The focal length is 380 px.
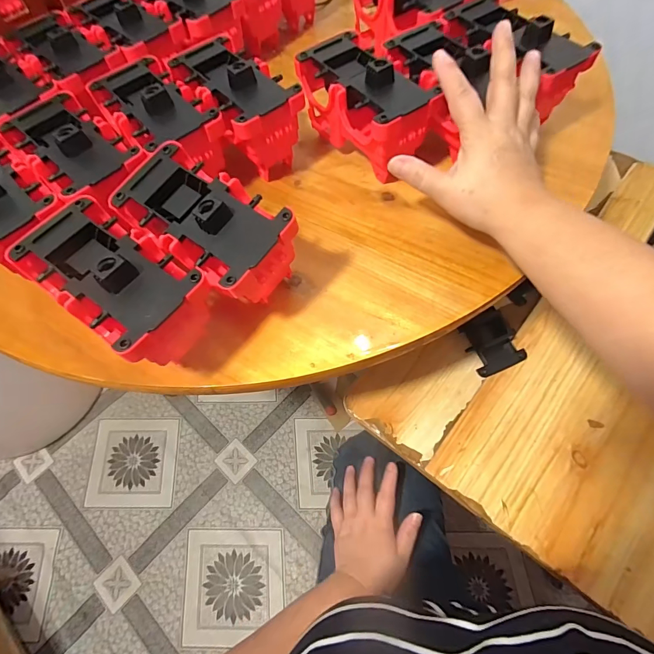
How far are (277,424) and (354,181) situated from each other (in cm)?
76.5

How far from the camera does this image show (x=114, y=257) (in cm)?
26.5

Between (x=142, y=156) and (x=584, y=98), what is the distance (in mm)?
510

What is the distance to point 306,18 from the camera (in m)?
0.590

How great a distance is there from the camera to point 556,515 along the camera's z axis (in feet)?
1.393

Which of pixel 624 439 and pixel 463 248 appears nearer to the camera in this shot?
pixel 463 248

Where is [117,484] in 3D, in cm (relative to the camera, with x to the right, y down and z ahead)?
(-54.4, 41.0, 98.9)

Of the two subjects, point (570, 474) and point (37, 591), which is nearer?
point (570, 474)

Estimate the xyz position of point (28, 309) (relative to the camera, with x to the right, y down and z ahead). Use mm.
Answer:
(-289, -17, 368)

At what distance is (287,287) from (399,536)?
1.119 ft

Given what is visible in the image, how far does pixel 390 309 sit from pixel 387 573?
0.323m

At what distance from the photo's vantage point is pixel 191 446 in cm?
102.3

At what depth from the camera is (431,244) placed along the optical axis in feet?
1.278

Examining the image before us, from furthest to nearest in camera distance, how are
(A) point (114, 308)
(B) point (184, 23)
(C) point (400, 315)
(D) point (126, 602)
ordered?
1. (D) point (126, 602)
2. (B) point (184, 23)
3. (C) point (400, 315)
4. (A) point (114, 308)

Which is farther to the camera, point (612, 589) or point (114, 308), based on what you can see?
point (612, 589)

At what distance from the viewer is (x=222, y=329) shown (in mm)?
354

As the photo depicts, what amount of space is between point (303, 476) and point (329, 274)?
74.2cm

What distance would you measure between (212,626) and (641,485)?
2.872ft

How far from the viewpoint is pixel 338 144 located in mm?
436

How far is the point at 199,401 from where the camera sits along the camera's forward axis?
1.085 meters

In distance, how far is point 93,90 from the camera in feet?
1.317

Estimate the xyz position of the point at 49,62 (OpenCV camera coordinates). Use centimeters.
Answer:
(-31.4, -30.0, 43.1)

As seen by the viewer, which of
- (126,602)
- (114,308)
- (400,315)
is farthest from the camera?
(126,602)
